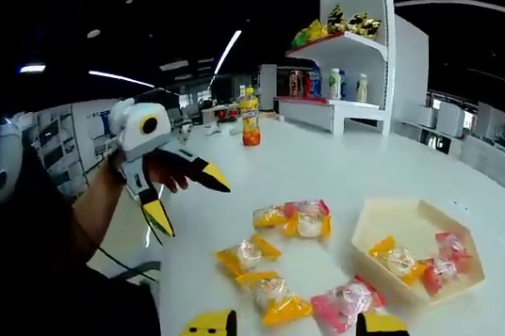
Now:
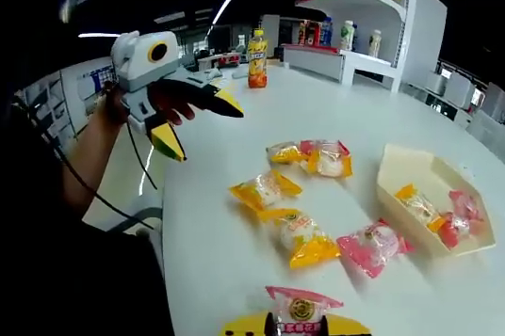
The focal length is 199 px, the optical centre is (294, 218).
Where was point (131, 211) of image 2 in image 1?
[133, 263]
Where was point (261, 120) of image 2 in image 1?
[253, 180]
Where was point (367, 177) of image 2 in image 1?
[347, 233]
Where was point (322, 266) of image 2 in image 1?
[294, 324]
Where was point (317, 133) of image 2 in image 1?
[302, 192]
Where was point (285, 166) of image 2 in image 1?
[268, 229]
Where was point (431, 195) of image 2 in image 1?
[412, 243]
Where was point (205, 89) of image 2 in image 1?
[195, 163]
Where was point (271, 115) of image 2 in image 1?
[261, 176]
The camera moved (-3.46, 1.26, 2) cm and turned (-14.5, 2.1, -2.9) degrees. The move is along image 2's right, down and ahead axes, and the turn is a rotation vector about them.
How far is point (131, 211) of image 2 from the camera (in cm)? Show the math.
In image 1: (133, 263)
Lens distortion: too large to triangulate
Depth by eye ≈ 29.8 cm
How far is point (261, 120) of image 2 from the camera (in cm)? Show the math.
In image 1: (253, 180)
Lens distortion: too large to triangulate
Depth by eye ≈ 37.1 cm
